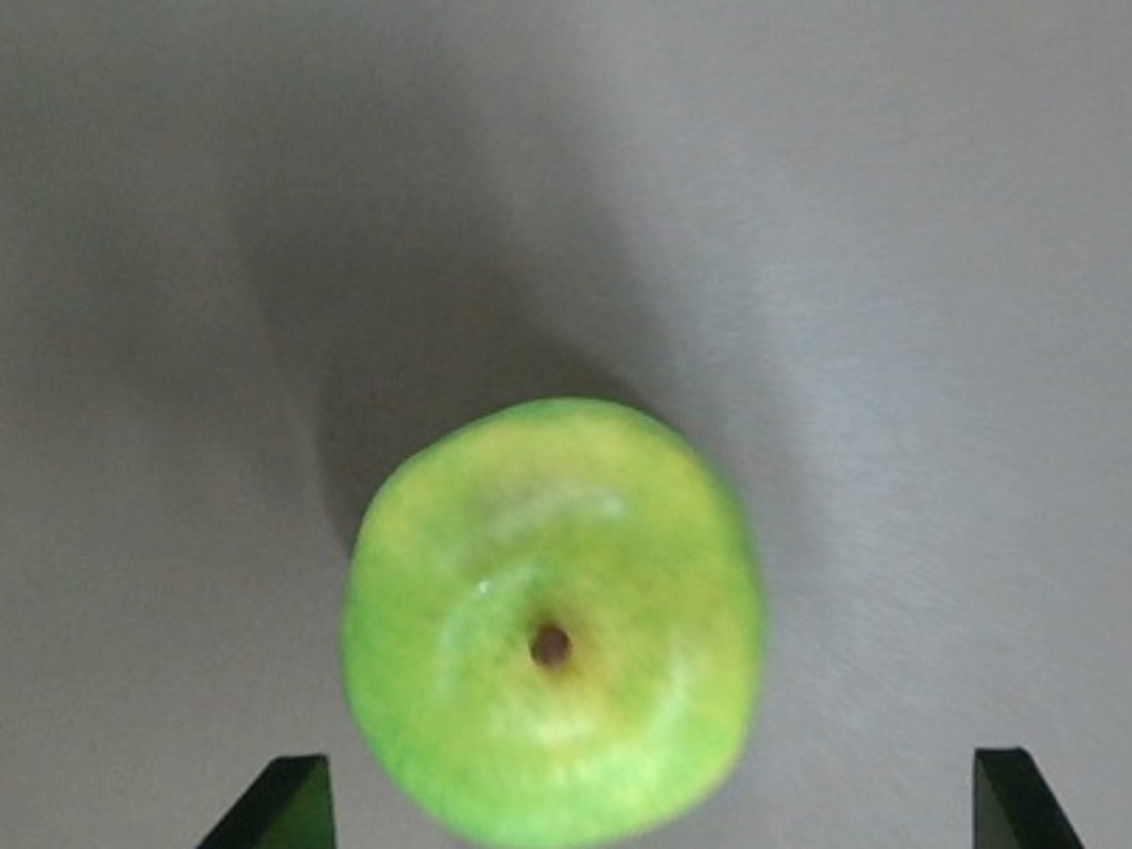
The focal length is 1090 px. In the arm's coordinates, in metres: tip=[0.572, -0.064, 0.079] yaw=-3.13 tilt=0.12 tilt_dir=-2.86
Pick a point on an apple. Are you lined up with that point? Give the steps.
Apple: at (551, 628)
Going straight down, the gripper lands at: (652, 761)
Error right in the picture ≈ -0.015 m
Error up in the picture ≈ 0.021 m
Picture right, in the arm's axes = (cos(yaw), sin(yaw)) = (cos(-3.13), sin(-3.13)) = (-1.000, -0.012)
Picture up, in the arm's axes = (-sin(yaw), cos(yaw)) = (0.012, -1.000)
Move = error right · picture right + error up · picture up = -0.015 · (-1.000, -0.012) + 0.021 · (0.012, -1.000) = (0.015, -0.021) m
New position = tip + move = (0.572, -0.064) + (0.015, -0.021) = (0.587, -0.085) m
Distance to move = √(0.015² + (-0.021)²) = 0.026 m
Lined up (within 0.02 m)? 0.026 ≥ 0.02, so no
